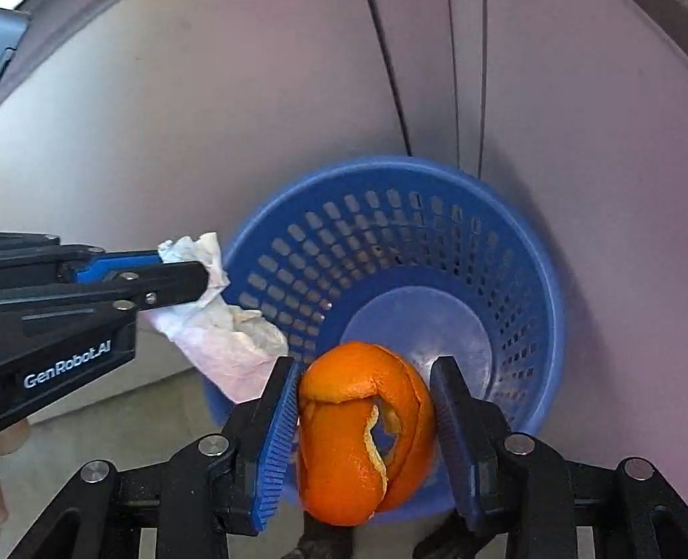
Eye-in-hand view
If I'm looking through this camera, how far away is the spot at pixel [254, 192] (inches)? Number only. 14
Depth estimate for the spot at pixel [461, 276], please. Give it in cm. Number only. 41
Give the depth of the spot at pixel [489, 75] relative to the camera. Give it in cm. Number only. 22
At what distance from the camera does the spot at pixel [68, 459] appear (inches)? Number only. 34
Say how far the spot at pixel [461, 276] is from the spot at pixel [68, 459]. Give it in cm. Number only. 112
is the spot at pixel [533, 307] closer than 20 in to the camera Yes.
